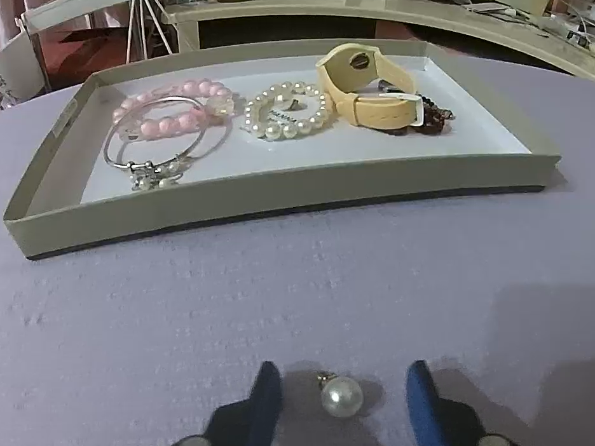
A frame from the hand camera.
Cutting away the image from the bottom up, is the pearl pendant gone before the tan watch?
Yes.
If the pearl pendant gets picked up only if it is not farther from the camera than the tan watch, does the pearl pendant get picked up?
Yes.
